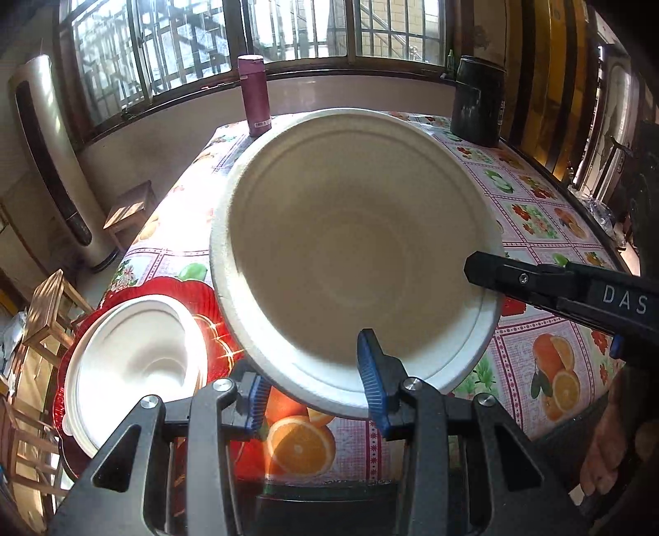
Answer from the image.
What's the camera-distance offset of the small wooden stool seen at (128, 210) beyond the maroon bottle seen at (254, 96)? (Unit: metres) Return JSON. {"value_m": 0.46}
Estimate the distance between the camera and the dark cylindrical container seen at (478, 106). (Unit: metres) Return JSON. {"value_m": 0.43}
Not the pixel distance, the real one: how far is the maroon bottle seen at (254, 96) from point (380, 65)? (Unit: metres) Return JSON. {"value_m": 1.04}
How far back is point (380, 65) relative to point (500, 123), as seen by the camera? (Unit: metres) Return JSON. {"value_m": 0.59}
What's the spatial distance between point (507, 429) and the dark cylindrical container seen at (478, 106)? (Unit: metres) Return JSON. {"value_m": 0.68}
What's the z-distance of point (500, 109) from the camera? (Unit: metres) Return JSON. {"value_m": 0.41}
